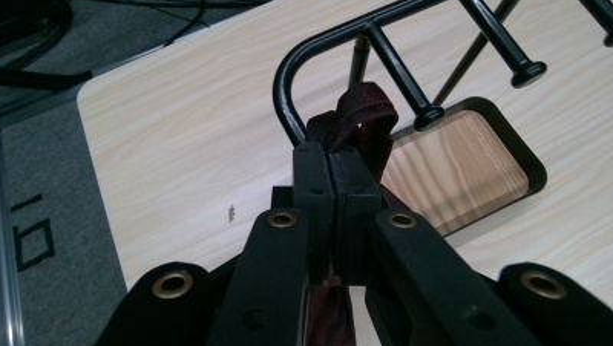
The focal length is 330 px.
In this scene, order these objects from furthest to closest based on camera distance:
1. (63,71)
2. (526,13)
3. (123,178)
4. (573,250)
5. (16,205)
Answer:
(63,71)
(16,205)
(526,13)
(123,178)
(573,250)

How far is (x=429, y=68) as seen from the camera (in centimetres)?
35.4

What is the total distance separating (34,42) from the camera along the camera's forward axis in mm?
1265

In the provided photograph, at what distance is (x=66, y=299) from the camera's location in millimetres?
928

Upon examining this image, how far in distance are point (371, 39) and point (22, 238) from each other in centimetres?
127.5

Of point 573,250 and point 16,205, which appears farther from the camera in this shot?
point 16,205

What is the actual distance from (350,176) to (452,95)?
0.293 meters

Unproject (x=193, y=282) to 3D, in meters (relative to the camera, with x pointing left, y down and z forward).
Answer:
(0.021, 0.020, 0.061)

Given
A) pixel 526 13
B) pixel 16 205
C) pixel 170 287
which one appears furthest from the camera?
pixel 16 205

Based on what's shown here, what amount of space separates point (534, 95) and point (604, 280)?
17.7 cm

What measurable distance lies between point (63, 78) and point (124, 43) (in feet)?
0.811

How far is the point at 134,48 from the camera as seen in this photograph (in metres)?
1.215

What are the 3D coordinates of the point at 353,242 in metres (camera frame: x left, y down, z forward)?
(-0.012, 0.018, 0.087)

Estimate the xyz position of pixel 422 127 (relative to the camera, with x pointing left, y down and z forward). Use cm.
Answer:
(-4.5, -1.7, 12.9)

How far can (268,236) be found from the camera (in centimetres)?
7.1

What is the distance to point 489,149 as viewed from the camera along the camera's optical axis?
1.014 feet

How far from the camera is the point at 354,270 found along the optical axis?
0.289 feet

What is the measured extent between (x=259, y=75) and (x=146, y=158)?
148 mm

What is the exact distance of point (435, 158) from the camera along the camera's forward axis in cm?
30.9

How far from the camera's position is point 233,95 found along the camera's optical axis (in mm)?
358

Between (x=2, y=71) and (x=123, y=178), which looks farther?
(x=2, y=71)

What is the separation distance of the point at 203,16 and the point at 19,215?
91.8 centimetres

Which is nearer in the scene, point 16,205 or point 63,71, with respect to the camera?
point 16,205
